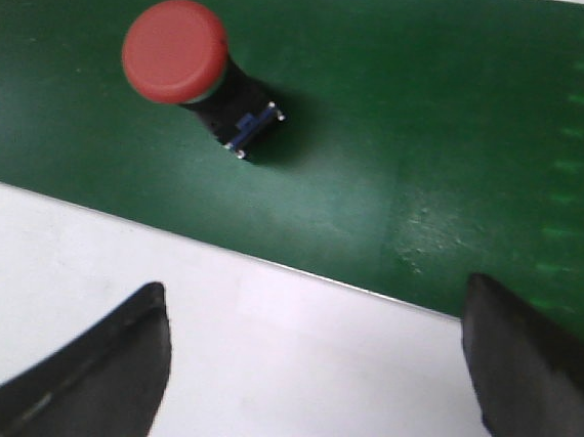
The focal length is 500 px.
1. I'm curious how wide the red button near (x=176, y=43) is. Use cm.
It measures about 3.5 cm.
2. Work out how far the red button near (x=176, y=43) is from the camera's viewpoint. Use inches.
The depth is 6.5 in.
